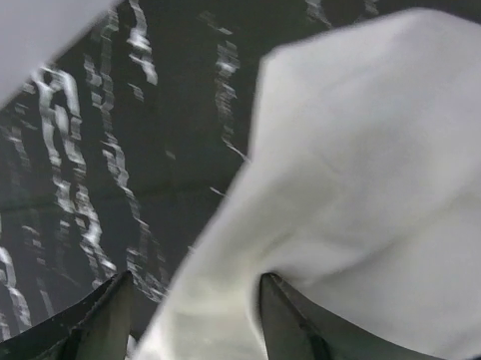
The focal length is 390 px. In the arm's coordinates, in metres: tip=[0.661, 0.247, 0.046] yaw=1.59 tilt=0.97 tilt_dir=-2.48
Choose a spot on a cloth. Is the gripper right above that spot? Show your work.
Cloth: pixel (369, 196)
Where the gripper would land: (222, 272)
Gap right in the picture ~ 0.056 m
Gap up in the picture ~ 0.032 m
Picture right, in the arm's axes = (cos(yaw), sin(yaw)) = (cos(1.59), sin(1.59)) = (-0.019, 1.000)
Picture up, in the arm's axes = (-sin(yaw), cos(yaw)) = (-1.000, -0.019)
Move = gap right * picture right + gap up * picture up = 0.056 * (-0.019, 1.000) + 0.032 * (-1.000, -0.019) = (-0.033, 0.055) m
New position = tip + move = (0.661, 0.247) + (-0.033, 0.055) = (0.628, 0.302) m
Distance to move = sqrt((-0.033)**2 + 0.055**2) = 0.064 m
Lined up (within 0.02 m)? 0.064 >= 0.02, so no
